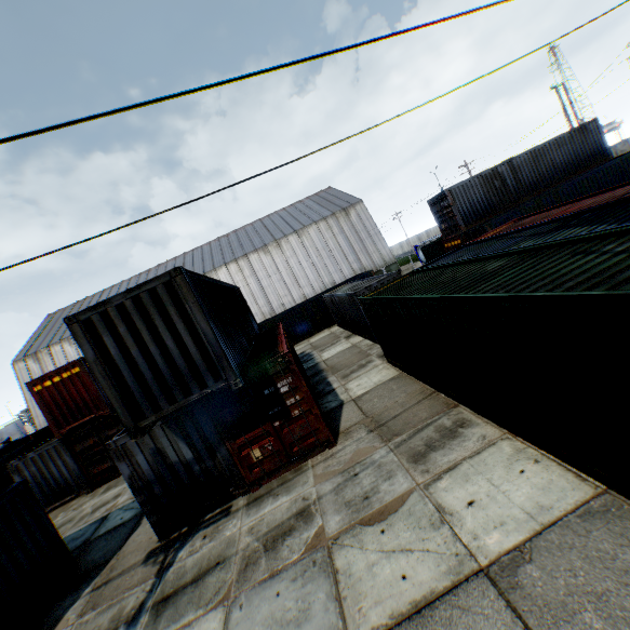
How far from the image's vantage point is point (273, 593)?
19.6ft

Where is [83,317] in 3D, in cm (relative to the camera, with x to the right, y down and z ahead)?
(-488, 3, 749)

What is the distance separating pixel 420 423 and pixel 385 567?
3.94 metres

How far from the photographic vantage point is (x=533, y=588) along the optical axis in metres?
4.12

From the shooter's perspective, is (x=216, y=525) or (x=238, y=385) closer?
(x=238, y=385)

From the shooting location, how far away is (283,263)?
45.0m

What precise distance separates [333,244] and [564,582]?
43.3 meters

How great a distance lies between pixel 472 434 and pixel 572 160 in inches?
961

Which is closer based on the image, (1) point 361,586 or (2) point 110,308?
(1) point 361,586

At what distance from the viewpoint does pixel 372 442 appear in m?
9.04

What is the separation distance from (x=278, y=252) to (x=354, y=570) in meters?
41.8

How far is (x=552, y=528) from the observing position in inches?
183

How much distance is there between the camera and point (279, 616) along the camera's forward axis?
18.1 ft

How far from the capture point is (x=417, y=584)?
4887 mm

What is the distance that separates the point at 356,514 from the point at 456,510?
1.99 m

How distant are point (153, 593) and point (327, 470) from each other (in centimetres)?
439

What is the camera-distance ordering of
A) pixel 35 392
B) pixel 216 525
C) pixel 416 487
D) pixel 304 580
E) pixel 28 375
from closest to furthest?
pixel 304 580 → pixel 416 487 → pixel 216 525 → pixel 35 392 → pixel 28 375

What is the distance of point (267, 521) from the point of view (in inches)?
316

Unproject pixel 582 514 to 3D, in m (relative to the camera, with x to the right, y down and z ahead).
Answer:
(3.64, 2.70, 4.63)

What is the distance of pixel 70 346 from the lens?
43.2 meters

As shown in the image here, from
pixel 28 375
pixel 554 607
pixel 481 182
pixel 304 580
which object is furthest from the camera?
pixel 28 375

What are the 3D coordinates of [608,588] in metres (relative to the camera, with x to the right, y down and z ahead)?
(3.23, 2.99, 3.76)

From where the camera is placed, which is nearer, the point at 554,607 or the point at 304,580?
the point at 554,607
